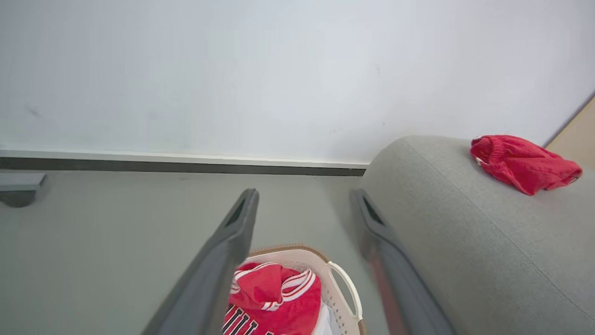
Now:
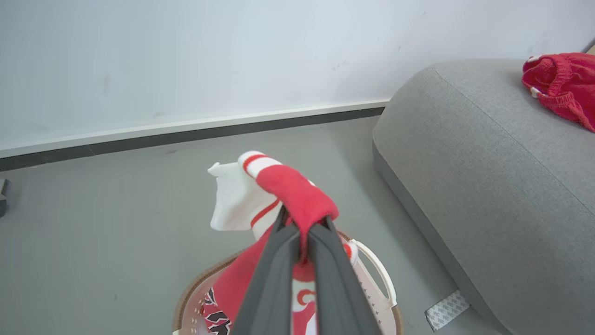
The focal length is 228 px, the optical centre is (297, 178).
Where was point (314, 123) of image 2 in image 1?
[310, 174]
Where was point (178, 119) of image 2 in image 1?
[199, 152]
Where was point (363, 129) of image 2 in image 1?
[352, 184]
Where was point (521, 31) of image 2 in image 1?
[486, 122]
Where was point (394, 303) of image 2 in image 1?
[360, 318]
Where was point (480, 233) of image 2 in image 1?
[440, 270]
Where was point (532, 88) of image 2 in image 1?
[476, 158]
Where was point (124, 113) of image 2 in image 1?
[158, 141]
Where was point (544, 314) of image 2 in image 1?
out of view
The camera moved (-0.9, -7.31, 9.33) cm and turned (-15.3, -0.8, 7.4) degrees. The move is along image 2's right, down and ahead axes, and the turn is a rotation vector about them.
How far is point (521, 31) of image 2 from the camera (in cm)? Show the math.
In image 1: (486, 122)
Lens distortion: too large to triangulate
Depth by eye ≈ 76.8 cm
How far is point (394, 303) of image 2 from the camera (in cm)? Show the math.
In image 1: (360, 318)
Lens distortion: small
Without the rotation = (360, 318) rotated by (15.3, 0.8, -7.4) degrees = (368, 237)
Parallax in y = 237 − 303 = -66 px
Pixels from centre = 237 − 178 = 59 px
Depth = (focal length × move down − pixels from centre × move ahead) ÷ parallax = (228 × (-7.31) − 59 × 9.33) ÷ (-66) = (-1666.68 − 550.47) ÷ (-66) = -2217.15 ÷ (-66) = 33.6 cm
